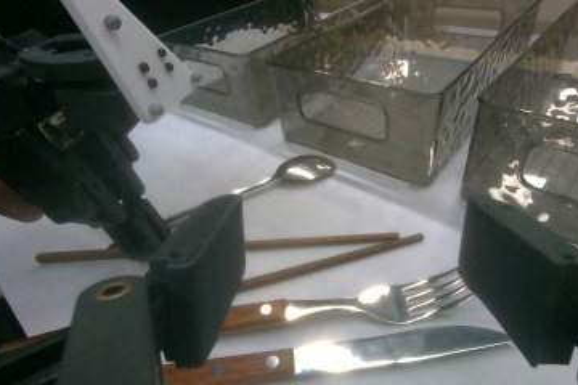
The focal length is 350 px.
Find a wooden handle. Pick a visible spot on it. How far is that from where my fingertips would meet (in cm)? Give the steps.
Where the fingertips would meet: pixel (348, 212), depth ≈ 11.2 cm
Wooden handle: pixel (257, 315), depth ≈ 18.4 cm
Forward = object depth - fingertip depth = 18.4 - 11.2 = 7.2 cm
Right of the fingertips ≈ -4.2 cm
Down from the fingertips ≈ 5.8 cm
Straight-line distance = sqrt(forward^2 + right^2 + down^2) = sqrt(7.2^2 + (-4.2)^2 + 5.8^2) = 10.2 cm
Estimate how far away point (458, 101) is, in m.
0.250
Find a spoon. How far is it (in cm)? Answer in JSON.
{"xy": [305, 169], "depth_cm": 29.8}
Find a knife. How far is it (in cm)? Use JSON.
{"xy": [431, 342], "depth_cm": 17.4}
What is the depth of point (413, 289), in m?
0.200
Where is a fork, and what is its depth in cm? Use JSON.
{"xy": [397, 303], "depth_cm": 19.4}
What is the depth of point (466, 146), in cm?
30.1
